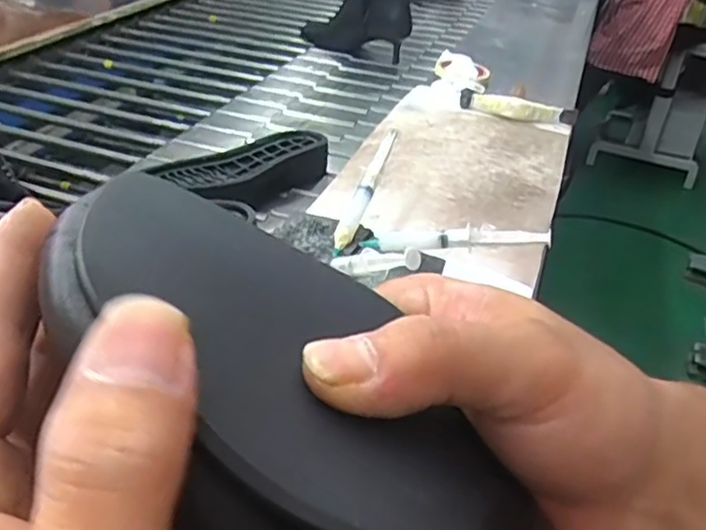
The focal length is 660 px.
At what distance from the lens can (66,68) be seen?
120.3cm

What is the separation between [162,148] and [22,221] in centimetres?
83.7

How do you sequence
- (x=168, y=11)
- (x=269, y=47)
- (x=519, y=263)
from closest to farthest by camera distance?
(x=519, y=263) → (x=269, y=47) → (x=168, y=11)

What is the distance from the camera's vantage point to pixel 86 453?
10.5 centimetres

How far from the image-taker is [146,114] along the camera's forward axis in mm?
1047

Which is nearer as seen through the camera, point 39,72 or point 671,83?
point 39,72

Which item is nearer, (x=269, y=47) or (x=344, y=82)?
(x=344, y=82)

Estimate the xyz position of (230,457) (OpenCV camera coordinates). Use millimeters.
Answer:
(-24, 38, 131)

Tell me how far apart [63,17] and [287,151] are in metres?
0.728

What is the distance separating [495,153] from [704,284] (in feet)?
4.599

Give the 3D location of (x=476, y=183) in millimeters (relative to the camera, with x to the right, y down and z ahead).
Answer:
(145, -95, 772)

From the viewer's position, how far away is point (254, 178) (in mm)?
821

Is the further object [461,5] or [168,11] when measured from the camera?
[461,5]

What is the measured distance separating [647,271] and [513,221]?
1423mm

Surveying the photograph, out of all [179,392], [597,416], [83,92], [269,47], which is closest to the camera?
[179,392]

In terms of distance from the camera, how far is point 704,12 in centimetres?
219.8

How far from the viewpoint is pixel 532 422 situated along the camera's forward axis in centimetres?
17.2

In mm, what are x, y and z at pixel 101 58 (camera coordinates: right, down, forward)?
(-484, -397, 1270)

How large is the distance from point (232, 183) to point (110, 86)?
1.562 feet

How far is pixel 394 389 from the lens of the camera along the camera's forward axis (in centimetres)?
15.8

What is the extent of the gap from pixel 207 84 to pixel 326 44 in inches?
12.36

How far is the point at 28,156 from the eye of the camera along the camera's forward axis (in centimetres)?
89.3

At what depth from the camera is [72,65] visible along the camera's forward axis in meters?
1.221
